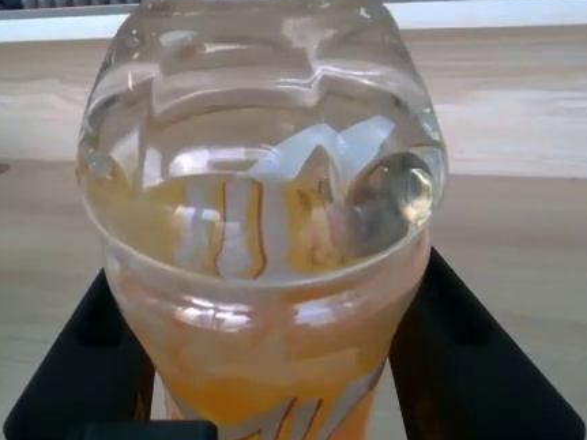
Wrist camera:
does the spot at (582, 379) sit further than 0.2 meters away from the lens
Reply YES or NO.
YES
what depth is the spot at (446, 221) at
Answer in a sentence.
The spot at (446, 221) is at a depth of 0.38 meters.
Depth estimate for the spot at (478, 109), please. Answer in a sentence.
In camera coordinates, the spot at (478, 109) has a depth of 0.42 meters.
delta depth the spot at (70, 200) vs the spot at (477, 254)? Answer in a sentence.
The depth gap between the spot at (477, 254) and the farther spot at (70, 200) is 0.10 meters.
